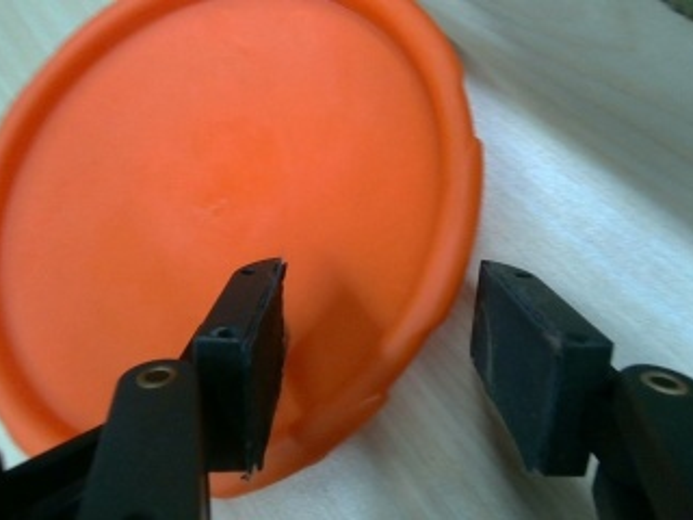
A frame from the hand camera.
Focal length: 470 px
nearer to lens (point 139,85 / point 551,308):
point 551,308
point 271,414 depth value:
3.6 inches
distant one of point 323,24, point 438,360:
point 323,24
depth reading for point 16,224:
5.6 inches
